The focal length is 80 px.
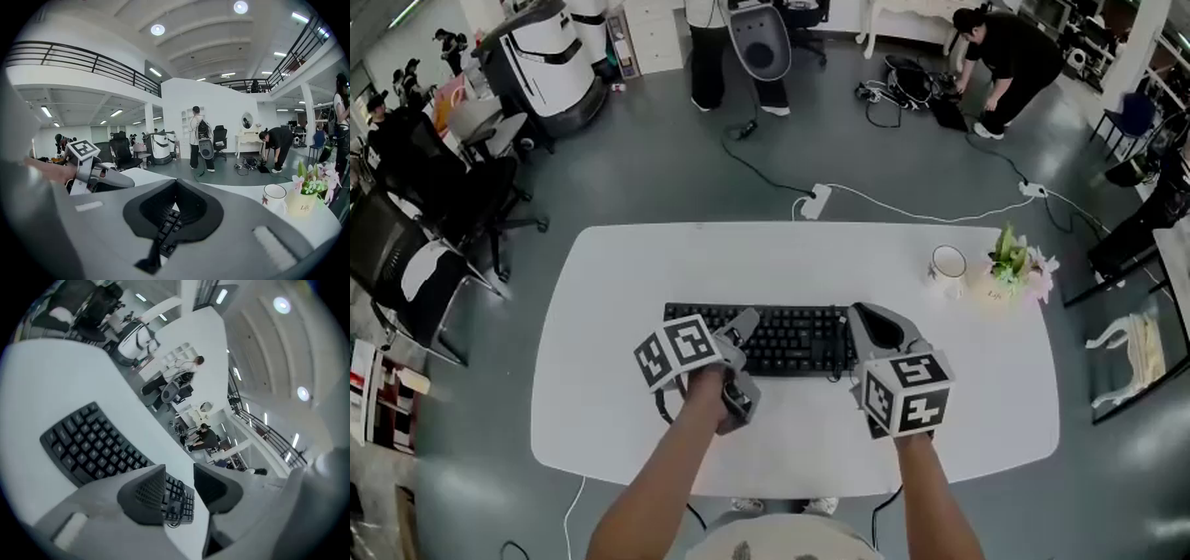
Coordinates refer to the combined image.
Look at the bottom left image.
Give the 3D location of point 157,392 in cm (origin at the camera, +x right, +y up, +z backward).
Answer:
(-67.6, 100.7, -273.4)

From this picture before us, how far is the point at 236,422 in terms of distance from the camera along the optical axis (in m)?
3.935

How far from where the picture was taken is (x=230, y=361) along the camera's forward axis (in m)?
4.791

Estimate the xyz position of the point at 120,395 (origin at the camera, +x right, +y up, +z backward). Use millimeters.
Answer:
(-213, 101, -267)

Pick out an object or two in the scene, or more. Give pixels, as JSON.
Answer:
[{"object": "keyboard", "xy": [88, 443]}]

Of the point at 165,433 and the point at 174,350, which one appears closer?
the point at 165,433

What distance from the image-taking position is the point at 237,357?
417.7cm

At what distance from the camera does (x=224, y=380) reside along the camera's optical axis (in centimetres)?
266.5

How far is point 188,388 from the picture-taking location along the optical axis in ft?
9.043

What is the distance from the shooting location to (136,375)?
79.06 inches

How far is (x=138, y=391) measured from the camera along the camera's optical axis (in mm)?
1770

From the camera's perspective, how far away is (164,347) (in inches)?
84.42

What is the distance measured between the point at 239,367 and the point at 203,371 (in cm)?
499.3

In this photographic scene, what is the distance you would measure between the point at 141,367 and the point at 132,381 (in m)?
0.778

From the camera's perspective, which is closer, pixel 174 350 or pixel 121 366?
pixel 121 366

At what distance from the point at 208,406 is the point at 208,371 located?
4.381 feet

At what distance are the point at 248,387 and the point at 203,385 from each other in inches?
209.24

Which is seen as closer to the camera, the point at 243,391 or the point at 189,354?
the point at 189,354
